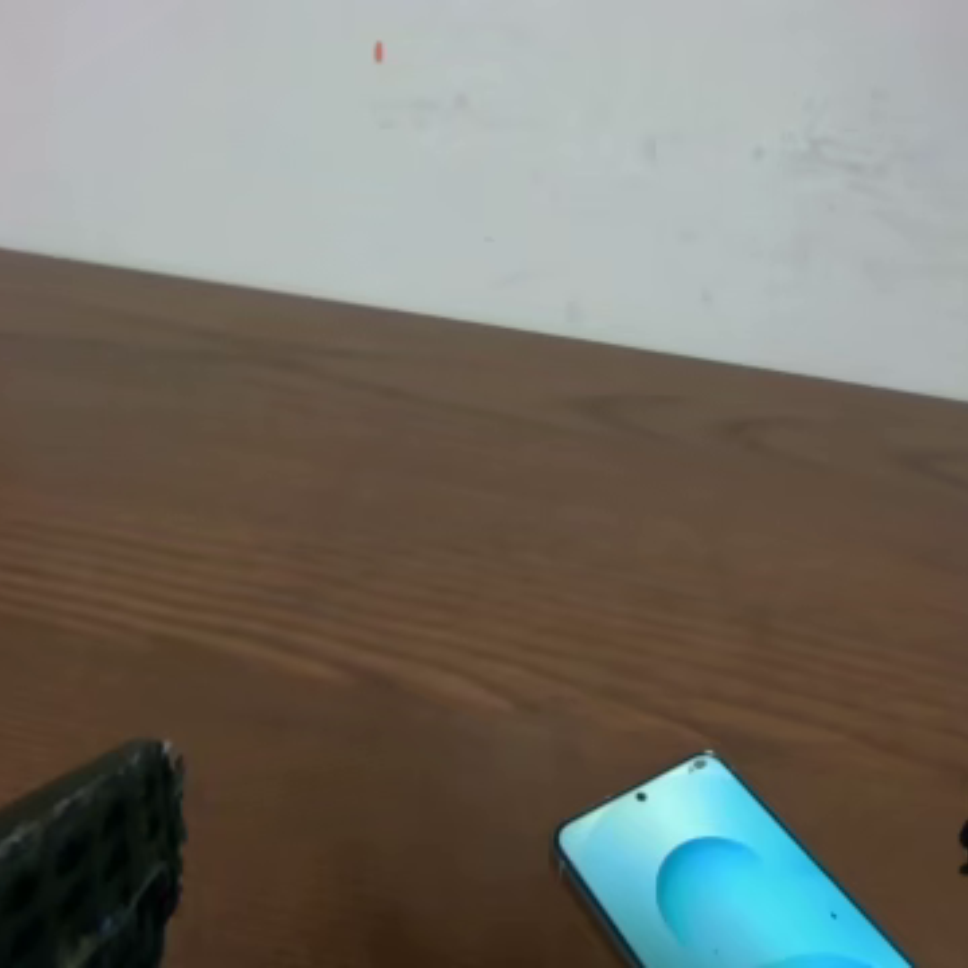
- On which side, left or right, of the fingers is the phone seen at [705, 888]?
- Right.
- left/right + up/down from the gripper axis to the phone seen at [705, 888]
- Right: 1.5 inches and down: 5.9 inches.
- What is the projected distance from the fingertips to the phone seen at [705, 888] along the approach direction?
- 4.3 inches.
